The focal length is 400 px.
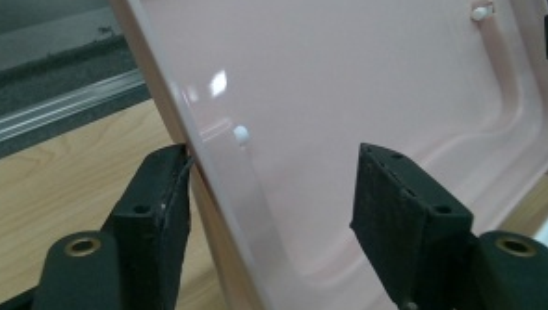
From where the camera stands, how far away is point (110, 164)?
1.014 ft

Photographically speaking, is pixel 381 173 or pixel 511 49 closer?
pixel 381 173

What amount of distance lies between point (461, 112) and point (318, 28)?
0.09 metres

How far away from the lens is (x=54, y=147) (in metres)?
0.31

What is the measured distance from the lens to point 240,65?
0.16 metres

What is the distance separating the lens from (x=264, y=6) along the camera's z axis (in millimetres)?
171

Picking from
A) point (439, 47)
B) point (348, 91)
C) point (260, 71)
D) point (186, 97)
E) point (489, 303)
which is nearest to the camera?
point (489, 303)

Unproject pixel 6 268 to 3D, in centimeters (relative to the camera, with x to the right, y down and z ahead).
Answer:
(-17.0, 7.2, 23.9)

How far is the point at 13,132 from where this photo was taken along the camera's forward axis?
104.0cm

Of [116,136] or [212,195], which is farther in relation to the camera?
[116,136]

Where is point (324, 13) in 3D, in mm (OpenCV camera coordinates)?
(22, -64, 187)

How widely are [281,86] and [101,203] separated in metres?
0.18

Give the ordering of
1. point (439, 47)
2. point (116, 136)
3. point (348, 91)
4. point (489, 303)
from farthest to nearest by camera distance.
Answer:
point (116, 136) > point (439, 47) > point (348, 91) > point (489, 303)

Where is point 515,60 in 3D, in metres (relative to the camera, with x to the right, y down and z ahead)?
(0.129, -0.051, 0.230)

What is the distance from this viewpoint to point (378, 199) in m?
0.09

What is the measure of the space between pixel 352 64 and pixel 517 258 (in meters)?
0.14

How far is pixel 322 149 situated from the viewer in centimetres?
17.6

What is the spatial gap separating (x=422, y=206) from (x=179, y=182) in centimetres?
4.8

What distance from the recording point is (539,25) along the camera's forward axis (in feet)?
0.74

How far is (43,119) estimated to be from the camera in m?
1.09

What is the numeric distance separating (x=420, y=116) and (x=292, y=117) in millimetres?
75

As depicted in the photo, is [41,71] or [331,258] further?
[41,71]

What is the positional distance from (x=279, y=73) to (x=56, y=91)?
1204mm
